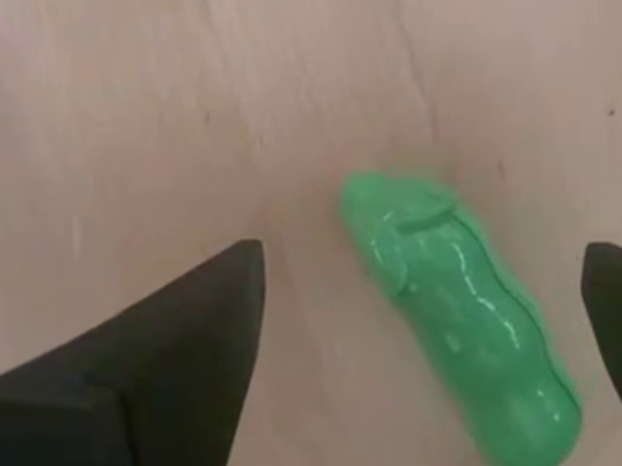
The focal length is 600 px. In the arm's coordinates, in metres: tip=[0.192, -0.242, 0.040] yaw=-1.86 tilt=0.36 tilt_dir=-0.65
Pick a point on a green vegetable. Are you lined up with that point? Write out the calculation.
Green vegetable: pixel (465, 316)
Where the gripper would land: (392, 260)
Error right in the image ~ 0.016 m
Error up in the image ~ -0.012 m
Image right, in the arm's axes = (cos(yaw), sin(yaw)) = (cos(-1.86), sin(-1.86)) = (-0.285, -0.958)
Image up, in the arm's axes = (-sin(yaw), cos(yaw)) = (0.958, -0.285)
Move = error right * image right + error up * image up = 0.016 * (-0.285, -0.958) + (-0.012) * (0.958, -0.285) = (-0.016, -0.012) m
Goal = tip + move = (0.192, -0.242) + (-0.016, -0.012) = (0.176, -0.254) m
Length of the move = sqrt((-0.016)**2 + (-0.012)**2) = 0.02000 m
Lined up (within 0.02 m)? 0.02000 >= 0.02, so no
